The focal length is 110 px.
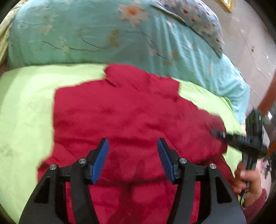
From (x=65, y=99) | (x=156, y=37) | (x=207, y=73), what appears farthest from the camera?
(x=207, y=73)

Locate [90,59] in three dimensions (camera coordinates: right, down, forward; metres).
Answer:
(-0.156, -0.199, 0.336)

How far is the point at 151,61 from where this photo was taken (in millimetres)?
400

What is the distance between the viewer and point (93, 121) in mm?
196

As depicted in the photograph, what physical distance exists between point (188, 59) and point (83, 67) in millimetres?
456

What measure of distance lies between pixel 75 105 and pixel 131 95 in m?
0.15

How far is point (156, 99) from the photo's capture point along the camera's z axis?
30.2 centimetres

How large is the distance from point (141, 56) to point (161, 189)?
42.5 centimetres

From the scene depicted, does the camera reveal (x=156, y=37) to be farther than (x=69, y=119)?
Yes

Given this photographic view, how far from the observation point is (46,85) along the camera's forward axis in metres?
0.24

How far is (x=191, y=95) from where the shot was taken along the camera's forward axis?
449mm

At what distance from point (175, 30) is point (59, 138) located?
51.7cm

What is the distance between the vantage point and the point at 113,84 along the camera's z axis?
0.899 feet

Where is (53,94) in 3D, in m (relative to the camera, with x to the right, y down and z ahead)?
(-0.225, -0.053, 0.238)

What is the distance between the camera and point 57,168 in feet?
0.20

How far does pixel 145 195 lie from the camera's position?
14.3 cm

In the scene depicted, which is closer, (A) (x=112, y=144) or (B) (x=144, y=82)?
(A) (x=112, y=144)

